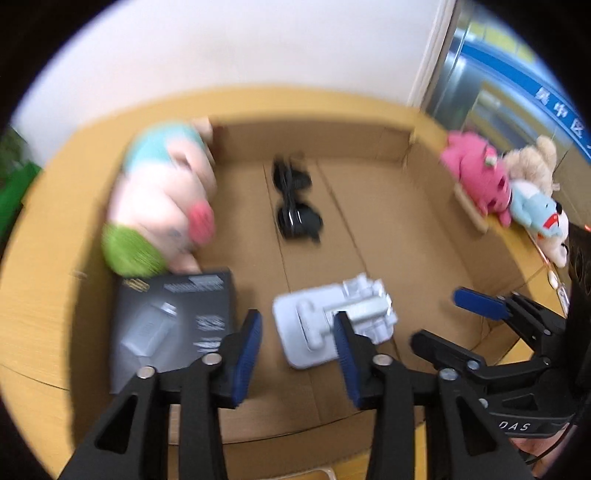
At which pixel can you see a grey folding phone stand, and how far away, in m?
[312,325], 0.174 m

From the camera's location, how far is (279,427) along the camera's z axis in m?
0.148

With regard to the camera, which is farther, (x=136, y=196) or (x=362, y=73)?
(x=362, y=73)

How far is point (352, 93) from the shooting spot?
64.6 cm

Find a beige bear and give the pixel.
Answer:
(532,163)

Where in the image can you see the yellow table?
(41, 295)

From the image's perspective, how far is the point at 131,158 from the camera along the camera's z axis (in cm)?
18.1

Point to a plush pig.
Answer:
[163,199]

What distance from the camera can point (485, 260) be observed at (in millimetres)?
228

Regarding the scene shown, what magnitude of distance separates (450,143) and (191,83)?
80.3cm

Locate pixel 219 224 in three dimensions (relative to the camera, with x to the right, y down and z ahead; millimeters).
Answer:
(-87, -36, 246)

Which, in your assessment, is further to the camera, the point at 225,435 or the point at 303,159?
the point at 303,159

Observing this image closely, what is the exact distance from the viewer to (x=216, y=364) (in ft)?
0.243

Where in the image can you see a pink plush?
(477, 174)

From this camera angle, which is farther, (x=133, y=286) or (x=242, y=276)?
(x=242, y=276)

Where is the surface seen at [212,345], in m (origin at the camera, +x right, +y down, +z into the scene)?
(-0.056, 0.060, 0.137)

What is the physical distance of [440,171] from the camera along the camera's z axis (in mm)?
284

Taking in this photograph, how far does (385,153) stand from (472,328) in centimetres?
31.2

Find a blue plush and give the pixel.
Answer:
(536,207)

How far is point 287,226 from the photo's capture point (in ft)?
0.783

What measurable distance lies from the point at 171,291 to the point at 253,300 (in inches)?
3.07

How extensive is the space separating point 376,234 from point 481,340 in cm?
20.3

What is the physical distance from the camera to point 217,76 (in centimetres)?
51.6
